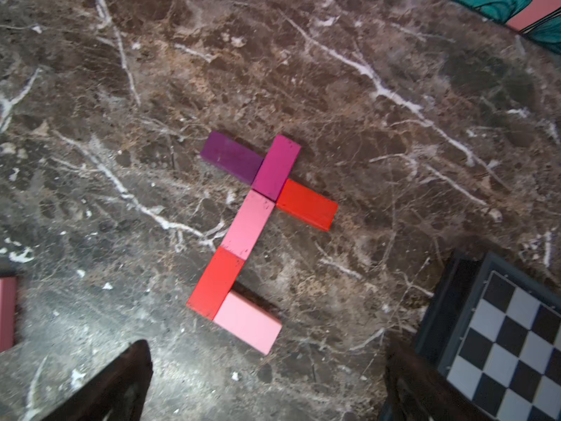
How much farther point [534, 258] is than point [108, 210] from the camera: 65 millimeters.
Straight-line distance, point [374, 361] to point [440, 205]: 177 millimeters.
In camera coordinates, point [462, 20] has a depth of 316 millimeters.
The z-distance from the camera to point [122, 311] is 220 millimeters.
